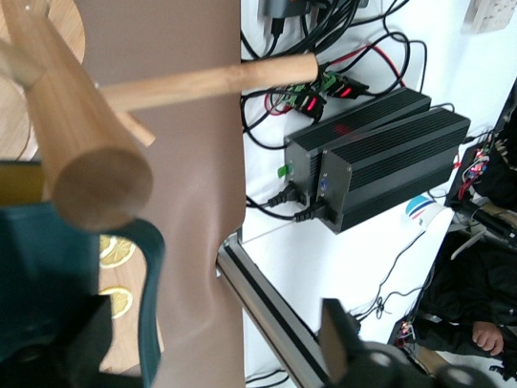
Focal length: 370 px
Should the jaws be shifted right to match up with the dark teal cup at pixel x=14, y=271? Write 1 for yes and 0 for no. 0
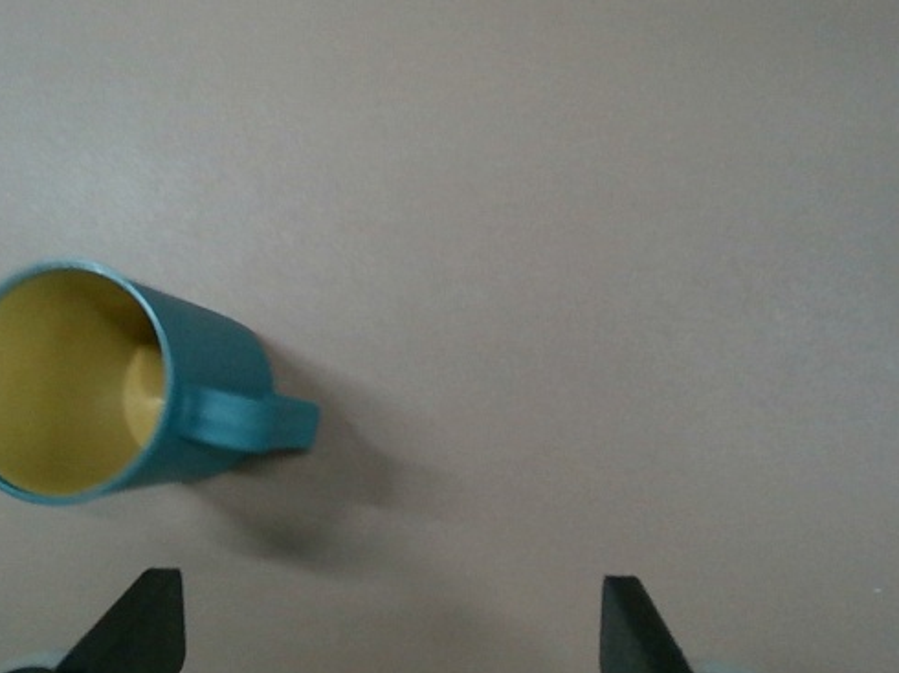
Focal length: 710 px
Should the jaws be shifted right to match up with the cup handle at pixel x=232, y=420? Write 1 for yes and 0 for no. 0
